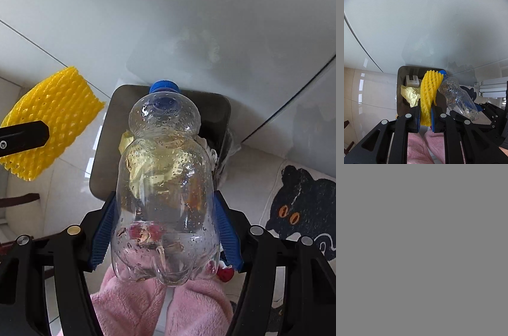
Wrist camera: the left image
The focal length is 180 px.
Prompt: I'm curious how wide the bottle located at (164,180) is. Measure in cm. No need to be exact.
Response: 6 cm.

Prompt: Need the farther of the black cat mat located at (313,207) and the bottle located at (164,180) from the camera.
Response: The black cat mat.

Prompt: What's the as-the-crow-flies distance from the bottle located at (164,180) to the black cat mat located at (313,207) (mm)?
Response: 701 mm.

